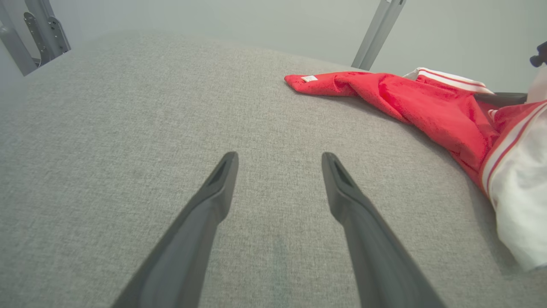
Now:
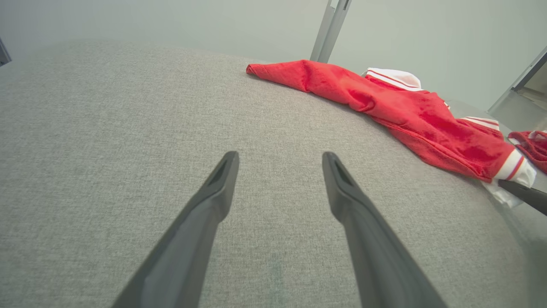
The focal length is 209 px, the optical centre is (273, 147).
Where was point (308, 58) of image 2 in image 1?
[355, 55]
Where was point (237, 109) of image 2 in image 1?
[291, 114]
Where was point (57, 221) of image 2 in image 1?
[116, 228]
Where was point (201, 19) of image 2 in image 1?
[248, 11]
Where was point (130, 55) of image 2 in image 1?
[182, 49]
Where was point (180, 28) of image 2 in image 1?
[225, 19]
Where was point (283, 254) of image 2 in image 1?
[346, 289]
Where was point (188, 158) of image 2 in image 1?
[245, 167]
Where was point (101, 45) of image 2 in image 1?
[155, 36]
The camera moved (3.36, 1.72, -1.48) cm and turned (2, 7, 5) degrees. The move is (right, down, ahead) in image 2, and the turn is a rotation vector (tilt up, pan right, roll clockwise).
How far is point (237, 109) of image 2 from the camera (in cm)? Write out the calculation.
Same point in image 1: (291, 114)
Lens distortion: small
Without the rotation = (291, 114) rotated by (-2, -7, -5) degrees = (263, 121)
Parallax in x = 263 - 237 = 26 px
Pixels from centre = 263 - 273 = -10 px
Depth = (focal length * move right - pixels from centre * move ahead) / parallax = (209 * 3.36 - (-10) * (-1.48)) / 26 = (702.24 - 14.8) / 26 = 687.44 / 26 = 26.4 cm
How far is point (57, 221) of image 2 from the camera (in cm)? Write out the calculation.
Same point in image 1: (116, 228)
Lens distortion: too large to triangulate
Depth by eye: about 13.4 cm
